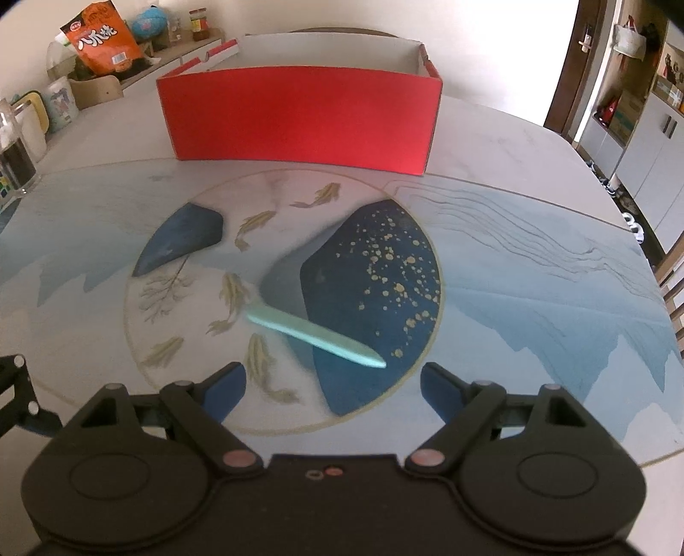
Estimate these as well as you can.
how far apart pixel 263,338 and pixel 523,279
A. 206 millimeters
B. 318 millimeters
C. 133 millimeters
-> A
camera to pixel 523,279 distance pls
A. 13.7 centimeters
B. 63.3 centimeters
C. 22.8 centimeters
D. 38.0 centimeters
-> C
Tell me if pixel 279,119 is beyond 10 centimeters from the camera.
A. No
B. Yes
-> B
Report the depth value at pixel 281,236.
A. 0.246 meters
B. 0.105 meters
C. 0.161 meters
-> A
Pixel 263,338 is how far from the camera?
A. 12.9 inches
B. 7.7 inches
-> B
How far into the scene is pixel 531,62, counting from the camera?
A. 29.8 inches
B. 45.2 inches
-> A
